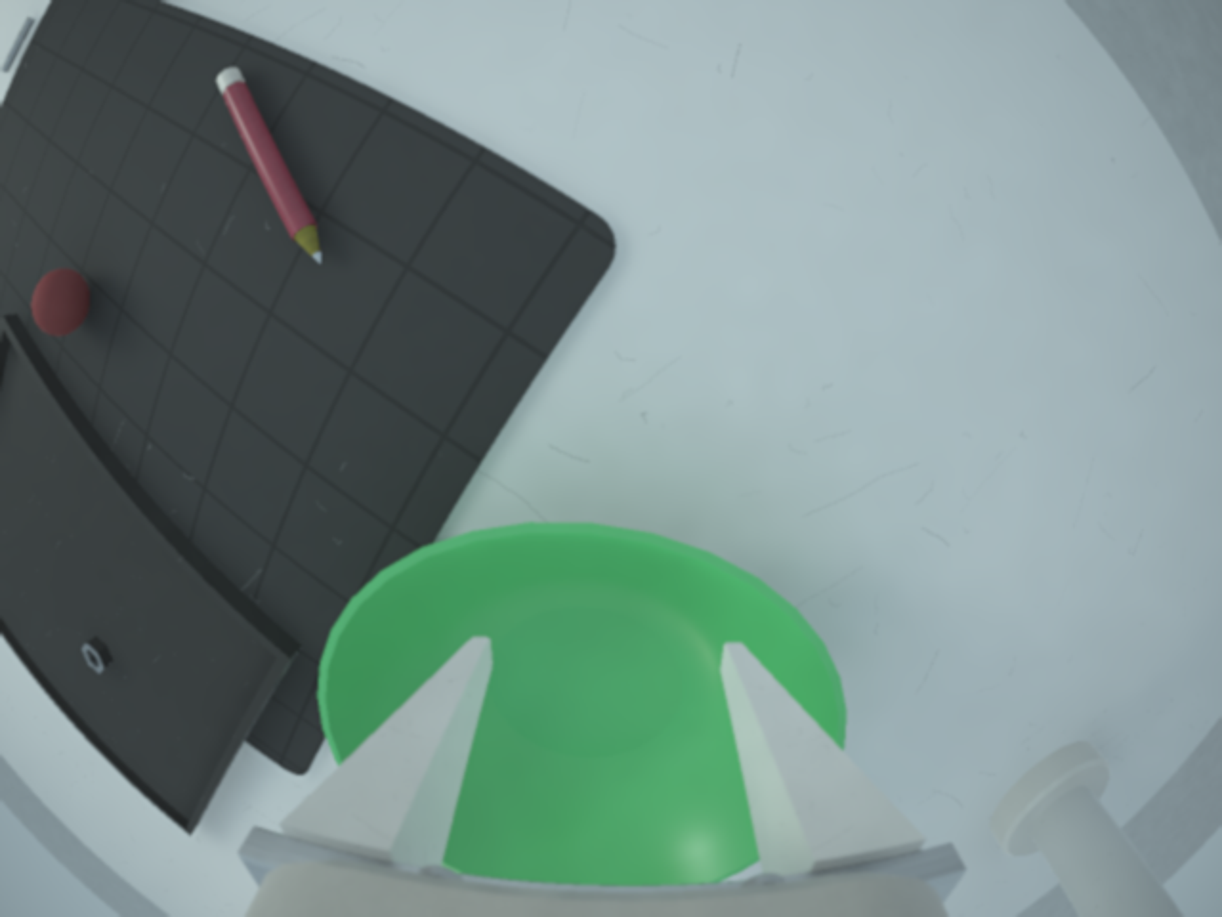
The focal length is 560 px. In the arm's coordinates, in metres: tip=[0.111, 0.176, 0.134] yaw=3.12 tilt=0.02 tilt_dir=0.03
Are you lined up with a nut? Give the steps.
Nut: pixel (98, 654)
Spot straight below the gripper: (613, 549)
Error right in the picture ~ -0.310 m
Error up in the picture ~ -0.106 m
Picture right, in the arm's axes = (cos(yaw), sin(yaw)) = (cos(3.12), sin(3.12)) = (-1.000, 0.022)
Picture up, in the arm's axes = (-sin(yaw), cos(yaw)) = (-0.022, -1.000)
Move = error right * picture right + error up * picture up = -0.310 * (-1.000, 0.022) + (-0.106) * (-0.022, -1.000) = (0.312, 0.099) m
New position = tip + move = (0.111, 0.176) + (0.312, 0.099) = (0.423, 0.275) m
Length of the move = sqrt(0.312**2 + 0.099**2) = 0.327 m
Lined up (within 0.02 m)? 0.327 >= 0.02, so no
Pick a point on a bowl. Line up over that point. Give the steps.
Bowl: pixel (581, 696)
Spot straight below the gripper: (613, 549)
Error right in the picture ~ -0.012 m
Error up in the picture ~ -0.077 m
Picture right, in the arm's axes = (cos(yaw), sin(yaw)) = (cos(3.12), sin(3.12)) = (-1.000, 0.022)
Picture up, in the arm's axes = (-sin(yaw), cos(yaw)) = (-0.022, -1.000)
Move = error right * picture right + error up * picture up = -0.012 * (-1.000, 0.022) + (-0.077) * (-0.022, -1.000) = (0.014, 0.077) m
New position = tip + move = (0.111, 0.176) + (0.014, 0.077) = (0.125, 0.253) m
Length of the move = sqrt(0.014**2 + 0.077**2) = 0.078 m
Lined up already (within 0.02 m)? 0.078 >= 0.02, so no
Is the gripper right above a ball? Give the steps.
Ball: pixel (60, 302)
Spot straight below the gripper: (613, 549)
Error right in the picture ~ -0.252 m
Error up in the picture ~ 0.095 m
Picture right, in the arm's axes = (cos(yaw), sin(yaw)) = (cos(3.12), sin(3.12)) = (-1.000, 0.022)
Picture up, in the arm's axes = (-sin(yaw), cos(yaw)) = (-0.022, -1.000)
Move = error right * picture right + error up * picture up = -0.252 * (-1.000, 0.022) + 0.095 * (-0.022, -1.000) = (0.250, -0.101) m
New position = tip + move = (0.111, 0.176) + (0.250, -0.101) = (0.361, 0.075) m
Length of the move = sqrt(0.250**2 + (-0.101)**2) = 0.270 m
Lined up (within 0.02 m)? 0.270 >= 0.02, so no
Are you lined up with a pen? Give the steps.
Pen: pixel (270, 161)
Spot straight below the gripper: (613, 549)
Error right in the picture ~ -0.130 m
Error up in the picture ~ 0.134 m
Picture right, in the arm's axes = (cos(yaw), sin(yaw)) = (cos(3.12), sin(3.12)) = (-1.000, 0.022)
Picture up, in the arm's axes = (-sin(yaw), cos(yaw)) = (-0.022, -1.000)
Move = error right * picture right + error up * picture up = -0.130 * (-1.000, 0.022) + 0.134 * (-0.022, -1.000) = (0.127, -0.137) m
New position = tip + move = (0.111, 0.176) + (0.127, -0.137) = (0.238, 0.039) m
Length of the move = sqrt(0.127**2 + (-0.137)**2) = 0.187 m
Lined up (within 0.02 m)? 0.187 >= 0.02, so no
